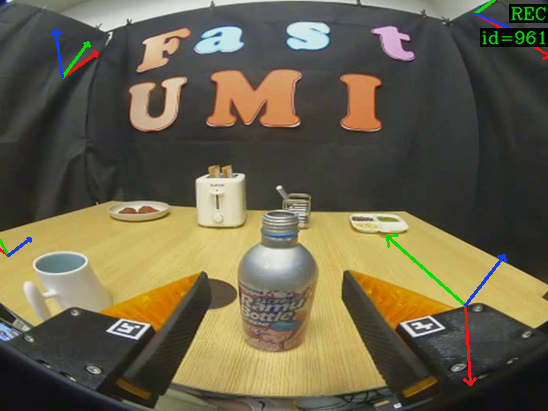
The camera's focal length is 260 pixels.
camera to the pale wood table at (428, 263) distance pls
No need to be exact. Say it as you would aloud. Three hundred ninety-six millimetres
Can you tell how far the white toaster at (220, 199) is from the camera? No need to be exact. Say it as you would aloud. Six hundred seventeen millimetres
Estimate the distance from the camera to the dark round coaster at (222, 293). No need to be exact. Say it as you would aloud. Three hundred thirty-two millimetres
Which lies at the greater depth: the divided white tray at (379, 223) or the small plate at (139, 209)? The small plate
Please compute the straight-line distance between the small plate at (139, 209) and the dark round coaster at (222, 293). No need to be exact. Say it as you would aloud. Five hundred thirty-eight millimetres
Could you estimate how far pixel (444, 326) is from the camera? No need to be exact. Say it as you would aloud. Sixty-seven millimetres
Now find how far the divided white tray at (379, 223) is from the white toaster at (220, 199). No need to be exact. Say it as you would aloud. Four hundred millimetres
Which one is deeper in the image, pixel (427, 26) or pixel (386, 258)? Pixel (427, 26)
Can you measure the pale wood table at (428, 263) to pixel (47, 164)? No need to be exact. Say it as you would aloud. One thousand two hundred nineteen millimetres
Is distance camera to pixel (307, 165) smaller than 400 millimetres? No
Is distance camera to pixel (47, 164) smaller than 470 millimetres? No
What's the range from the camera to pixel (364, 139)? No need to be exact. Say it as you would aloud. Eight hundred thirty-five millimetres
